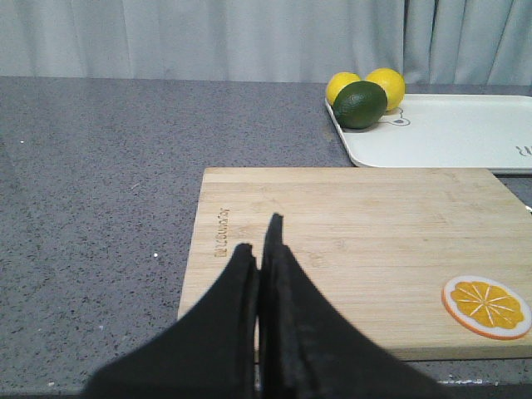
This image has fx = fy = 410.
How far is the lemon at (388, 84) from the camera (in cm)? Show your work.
Physical size ≈ 6.3 cm
Endpoints: (378, 69), (401, 102)
Apparent size = √((401 − 378)² + (102 − 69)²) = 40 px
Depth = focal length × physical size / apparent size = 410 × 6.3 / 40 = 64.6 cm
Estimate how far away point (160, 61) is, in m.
0.778
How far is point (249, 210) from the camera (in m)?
0.391
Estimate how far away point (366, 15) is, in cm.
74.5
